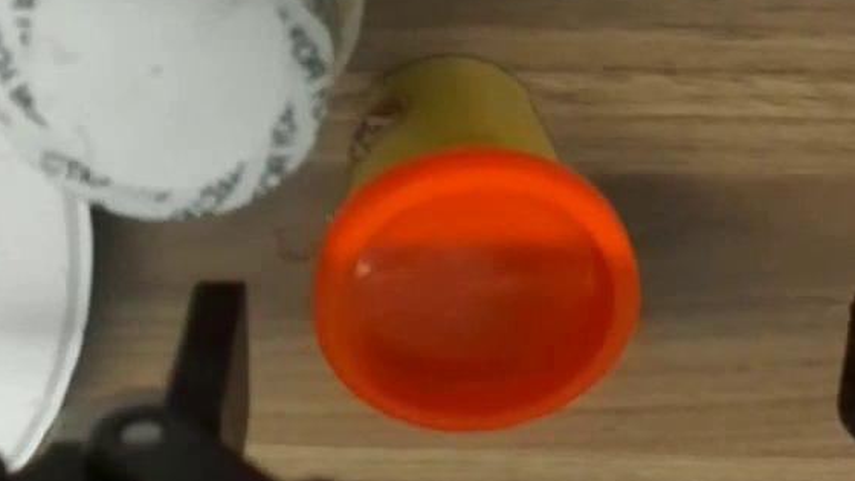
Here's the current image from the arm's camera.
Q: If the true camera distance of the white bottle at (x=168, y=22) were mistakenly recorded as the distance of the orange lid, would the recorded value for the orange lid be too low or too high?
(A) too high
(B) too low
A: (B) too low
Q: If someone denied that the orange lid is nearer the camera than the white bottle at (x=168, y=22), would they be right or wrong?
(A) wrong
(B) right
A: (B) right
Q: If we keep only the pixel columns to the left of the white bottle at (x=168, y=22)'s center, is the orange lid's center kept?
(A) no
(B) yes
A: (A) no
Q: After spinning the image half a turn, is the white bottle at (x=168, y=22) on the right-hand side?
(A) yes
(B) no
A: (A) yes
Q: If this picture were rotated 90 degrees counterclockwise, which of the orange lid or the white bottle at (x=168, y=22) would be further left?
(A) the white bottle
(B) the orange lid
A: (A) the white bottle
